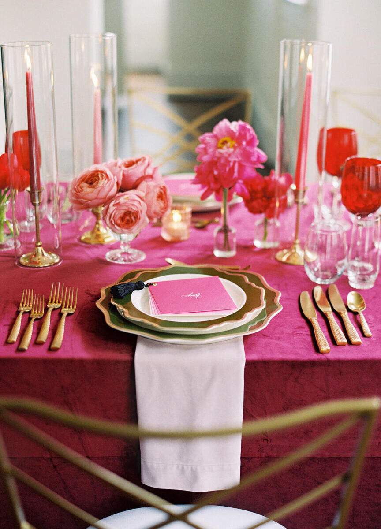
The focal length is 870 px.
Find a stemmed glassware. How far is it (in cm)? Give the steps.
Position in the image: (336, 162)
Endpoints: (336, 220), (337, 127)
Size in the image = √((337 − 336)² + (220 − 127)²) = 93 px
Actual size ≈ 20.0 cm
Depth = focal length × actual size / size in the image = 870 × 20.0 / 93 = 187.1 cm
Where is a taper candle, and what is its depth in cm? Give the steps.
Position in the image: (32, 131)
Endpoints: (26, 50), (34, 191)
Size in the image = √((34 − 26)² + (191 − 50)²) = 141 px
Actual size ≈ 26.6 cm
Depth = focal length × actual size / size in the image = 870 × 26.6 / 141 = 164.1 cm
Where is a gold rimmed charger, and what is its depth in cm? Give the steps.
Position in the image: (192, 338)
Endpoints: (105, 317), (281, 309)
Size in the image = √((281 − 105)² + (317 − 309)²) = 176 px
Actual size ≈ 28.8 cm
Depth = focal length × actual size / size in the image = 870 × 28.8 / 176 = 142.4 cm
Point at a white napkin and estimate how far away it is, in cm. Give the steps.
Position in the image: (190, 407)
Endpoints: (188, 344), (192, 489)
Size in the image = √((192 − 188)² + (489 − 344)²) = 145 px
Actual size ≈ 22.7 cm
Depth = focal length × actual size / size in the image = 870 × 22.7 / 145 = 136.2 cm
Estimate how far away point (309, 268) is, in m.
1.64
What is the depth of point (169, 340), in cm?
137.2
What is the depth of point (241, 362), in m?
1.35
